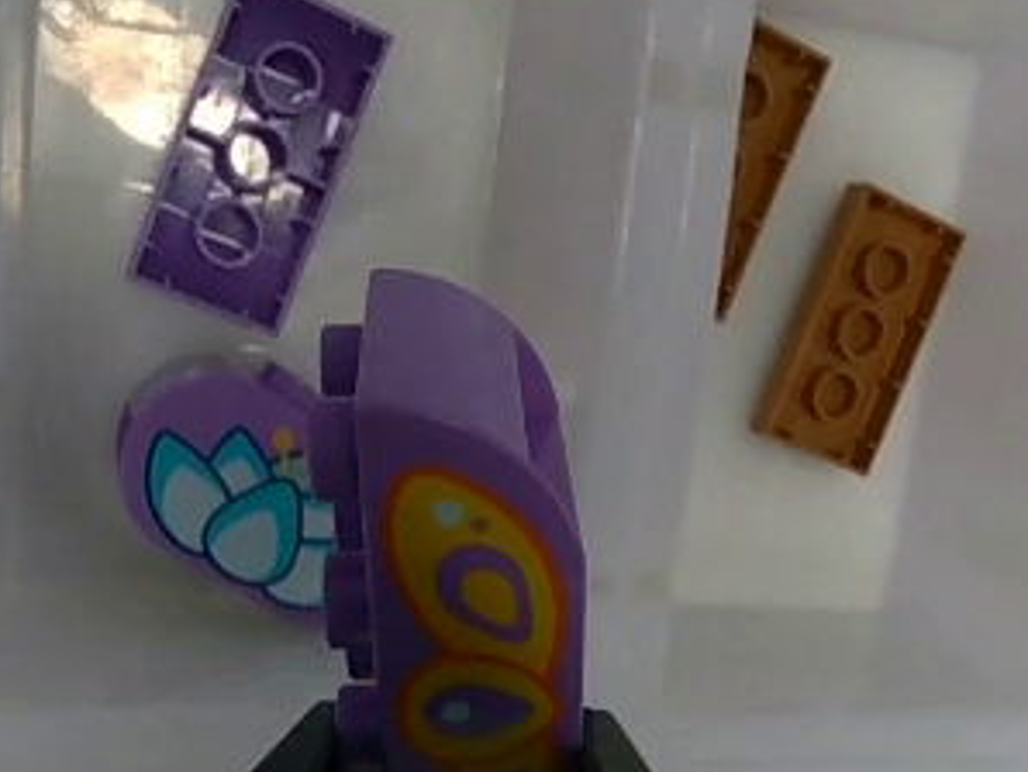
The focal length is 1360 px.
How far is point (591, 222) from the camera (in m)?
0.243
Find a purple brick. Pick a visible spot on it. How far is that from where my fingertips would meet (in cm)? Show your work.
Where the fingertips would meet: at (465, 727), depth ≈ 14.9 cm
Purple brick: at (460, 666), depth ≈ 12.1 cm
Ahead = object depth - fingertip depth = 12.1 - 14.9 = -2.8 cm
Right of the fingertips ≈ 0.1 cm
Down from the fingertips ≈ -0.9 cm
Straight-line distance = √(ahead² + right² + down²) = √((-2.8)² + 0.1² + (-0.9)²) = 2.9 cm
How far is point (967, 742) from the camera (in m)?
0.285
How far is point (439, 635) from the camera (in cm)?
12.0
